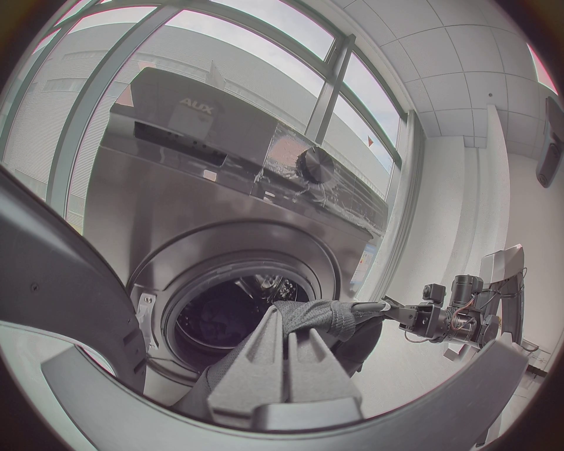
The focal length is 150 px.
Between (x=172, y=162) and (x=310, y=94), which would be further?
(x=310, y=94)

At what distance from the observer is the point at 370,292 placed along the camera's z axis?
5.240 ft

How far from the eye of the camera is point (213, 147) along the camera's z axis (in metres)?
0.155

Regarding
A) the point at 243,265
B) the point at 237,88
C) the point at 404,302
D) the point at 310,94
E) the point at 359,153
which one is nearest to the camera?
the point at 243,265

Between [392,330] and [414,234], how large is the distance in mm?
1389

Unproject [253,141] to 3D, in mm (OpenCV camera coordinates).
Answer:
(-35, -106, 178)

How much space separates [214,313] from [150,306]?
29.5cm

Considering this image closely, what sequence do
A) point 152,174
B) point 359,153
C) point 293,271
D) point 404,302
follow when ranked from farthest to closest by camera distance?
point 404,302 > point 359,153 > point 293,271 > point 152,174

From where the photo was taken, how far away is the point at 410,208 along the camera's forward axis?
5.550ft

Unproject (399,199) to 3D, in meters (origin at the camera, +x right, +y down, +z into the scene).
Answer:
(1.474, -0.323, 1.593)

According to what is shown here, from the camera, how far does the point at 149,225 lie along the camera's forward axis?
150mm

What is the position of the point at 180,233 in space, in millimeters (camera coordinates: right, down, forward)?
(-127, 10, 171)

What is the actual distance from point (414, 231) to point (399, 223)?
1.802 ft

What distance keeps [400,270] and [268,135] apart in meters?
2.529

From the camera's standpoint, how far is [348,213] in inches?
11.09

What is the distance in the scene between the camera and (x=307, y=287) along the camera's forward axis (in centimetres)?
29.0

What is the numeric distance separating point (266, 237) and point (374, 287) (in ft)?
6.276

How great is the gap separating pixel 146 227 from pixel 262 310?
535 mm

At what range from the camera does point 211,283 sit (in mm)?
202

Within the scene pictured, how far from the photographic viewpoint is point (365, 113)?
125.3 centimetres

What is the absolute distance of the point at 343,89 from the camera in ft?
3.461

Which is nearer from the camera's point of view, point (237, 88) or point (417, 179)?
point (237, 88)

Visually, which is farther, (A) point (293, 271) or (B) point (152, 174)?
(A) point (293, 271)
